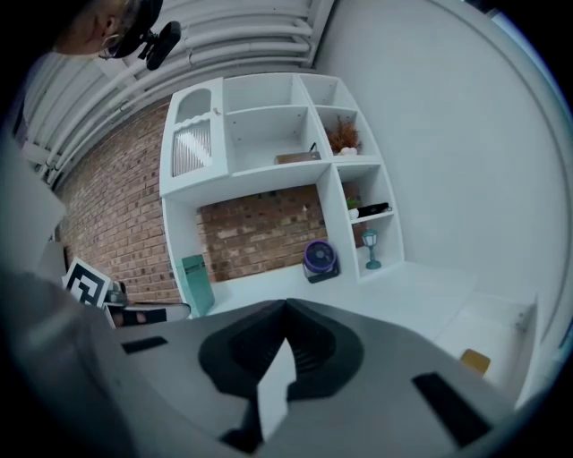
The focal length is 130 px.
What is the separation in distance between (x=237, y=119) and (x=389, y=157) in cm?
72.7

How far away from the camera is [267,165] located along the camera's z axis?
71.2 cm

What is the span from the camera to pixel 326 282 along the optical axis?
23.20 inches

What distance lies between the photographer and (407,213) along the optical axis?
1.580ft

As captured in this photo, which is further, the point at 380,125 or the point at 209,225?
the point at 209,225

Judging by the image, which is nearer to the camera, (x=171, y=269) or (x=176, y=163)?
(x=176, y=163)

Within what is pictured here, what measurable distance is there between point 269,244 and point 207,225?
1.266 feet

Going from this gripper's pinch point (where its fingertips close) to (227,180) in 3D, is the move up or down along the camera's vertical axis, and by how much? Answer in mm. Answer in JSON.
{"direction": "up", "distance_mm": 247}

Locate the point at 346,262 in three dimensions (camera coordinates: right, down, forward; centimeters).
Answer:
(26.6, 14.1, 57.0)

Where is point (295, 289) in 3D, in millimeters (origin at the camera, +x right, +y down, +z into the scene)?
(38, 268, 590)

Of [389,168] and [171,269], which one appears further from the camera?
[171,269]

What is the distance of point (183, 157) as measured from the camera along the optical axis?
0.419 metres

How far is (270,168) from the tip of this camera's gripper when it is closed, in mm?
468

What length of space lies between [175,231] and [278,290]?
52.8 centimetres

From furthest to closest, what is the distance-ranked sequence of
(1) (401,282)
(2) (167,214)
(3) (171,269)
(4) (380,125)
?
(3) (171,269)
(4) (380,125)
(2) (167,214)
(1) (401,282)

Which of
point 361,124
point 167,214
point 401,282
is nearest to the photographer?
point 401,282

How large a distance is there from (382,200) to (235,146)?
2.805 feet

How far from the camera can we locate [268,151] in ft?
2.350

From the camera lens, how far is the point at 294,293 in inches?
21.61

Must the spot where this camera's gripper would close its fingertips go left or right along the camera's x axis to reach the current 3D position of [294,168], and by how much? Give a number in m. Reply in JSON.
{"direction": "right", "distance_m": 0.032}

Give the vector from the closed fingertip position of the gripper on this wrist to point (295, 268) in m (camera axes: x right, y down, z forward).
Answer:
(0.046, 0.147, 0.595)

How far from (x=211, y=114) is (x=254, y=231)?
62.4 centimetres

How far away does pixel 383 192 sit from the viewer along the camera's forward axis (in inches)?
22.41

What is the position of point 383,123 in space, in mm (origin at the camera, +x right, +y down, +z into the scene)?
(450, -505, 452)

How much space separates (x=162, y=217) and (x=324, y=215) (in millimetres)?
995

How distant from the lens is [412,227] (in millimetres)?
471

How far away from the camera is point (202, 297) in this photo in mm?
488
